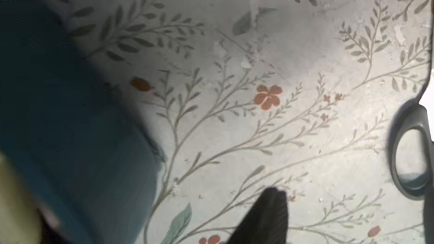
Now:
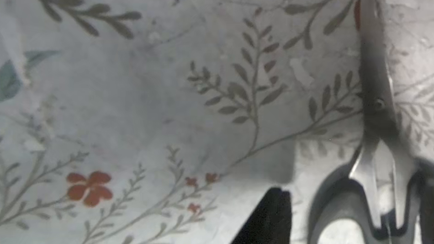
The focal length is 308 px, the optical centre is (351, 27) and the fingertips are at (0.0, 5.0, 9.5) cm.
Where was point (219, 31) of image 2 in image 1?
[360, 6]
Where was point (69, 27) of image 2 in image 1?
out of view
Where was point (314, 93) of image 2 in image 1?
[404, 48]
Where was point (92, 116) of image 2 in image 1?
[282, 49]
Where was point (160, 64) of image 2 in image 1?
[326, 21]
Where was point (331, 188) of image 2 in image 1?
[406, 110]
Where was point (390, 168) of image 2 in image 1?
out of view
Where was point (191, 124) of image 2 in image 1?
[335, 60]
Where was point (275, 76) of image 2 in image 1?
[385, 35]
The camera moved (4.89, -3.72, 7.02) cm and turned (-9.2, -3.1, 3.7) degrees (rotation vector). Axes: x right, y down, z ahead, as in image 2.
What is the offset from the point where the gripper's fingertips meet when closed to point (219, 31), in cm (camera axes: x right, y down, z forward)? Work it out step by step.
In image 1: (360, 6)
Lens distortion: small
Corrected for the turn = (360, 6) rotated by (9.2, 3.1, -3.7) degrees = (374, -46)
Shift in x = 374 − 219 = 155 px
Pixels from centre = 374 − 351 = 23 px
Depth = (focal length × move right − pixels from centre × move ahead) ÷ shift = (308 × 4.89 − 23 × 7.02) ÷ 155 = (1506.12 − 161.46) ÷ 155 = 1344.66 ÷ 155 = 8.7 cm
Right of the camera = (x − centre x) × depth ÷ focal length = (219 − 351) × 8.7 ÷ 308 = -3.7 cm
Down from the camera = (y − centre y) × depth ÷ focal length = (31 − 27) × 8.7 ÷ 308 = 0.1 cm
Offset = (right, down, depth) − fingertips = (-3.7, 0.1, 8.7) − (0.0, 5.0, 9.5) = (-3.7, -4.9, -0.8) cm
Between the fingers? no
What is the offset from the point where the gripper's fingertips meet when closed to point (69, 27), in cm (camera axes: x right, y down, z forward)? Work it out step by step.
In image 1: out of view, so can't triangulate
Estimated depth ≈ 8.2 cm
Right of the camera = (x − centre x) × depth ÷ focal length = (69 − 351) × 8.2 ÷ 308 = -7.5 cm
Down from the camera = (y − centre y) × depth ÷ focal length = (27 − 27) × 8.2 ÷ 308 = 0.0 cm
Offset = (right, down, depth) − fingertips = (-7.5, 0.0, 8.2) − (0.0, 5.0, 9.5) = (-7.5, -5.0, -1.3) cm
Between the fingers? no
